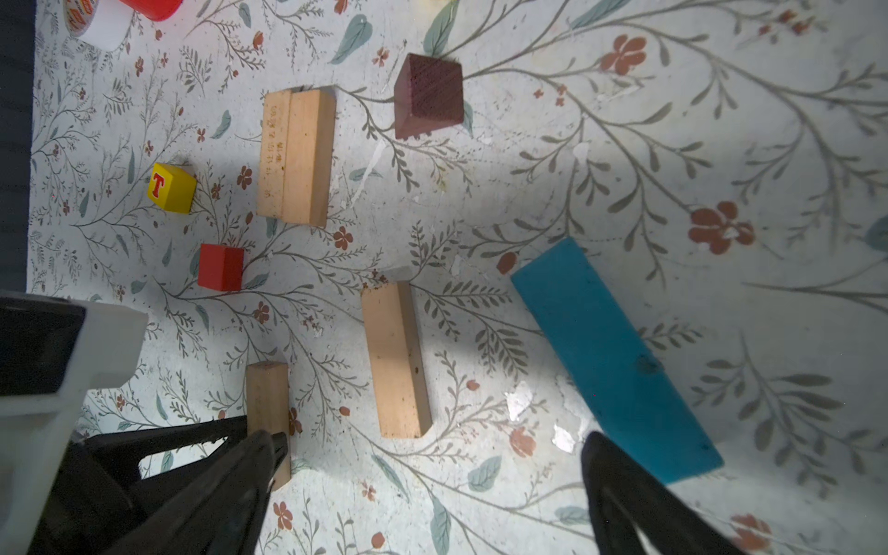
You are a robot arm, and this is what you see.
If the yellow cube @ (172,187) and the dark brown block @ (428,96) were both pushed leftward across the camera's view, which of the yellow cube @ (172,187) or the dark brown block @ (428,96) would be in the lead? The yellow cube
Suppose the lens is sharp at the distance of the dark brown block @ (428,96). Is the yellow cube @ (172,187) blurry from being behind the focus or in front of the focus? Behind the focus
